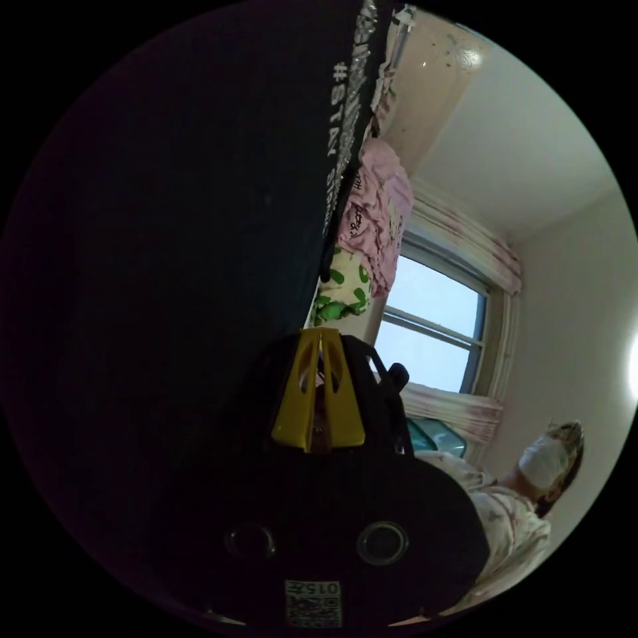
(1) Find the depth of the green-patterned quilt seen at (342,288). In metres, please. Digits only.
Solution: 0.91
(2) I want to know how far the pink cloth seen at (379,206) is from the green-patterned quilt seen at (342,288). In metres, please. Digits only.
Solution: 0.47
(3) Can you tell me whether the spot at pixel (419,329) or the spot at pixel (385,231) is closer to the camera?
Solution: spot at pixel (385,231)
(4) Could you estimate how far the spot at pixel (375,294) is from the camera (metres)? Digits only.
Solution: 1.41
(5) Estimate depth: the pink cloth seen at (379,206). In metres, please. Digits only.
Solution: 0.81
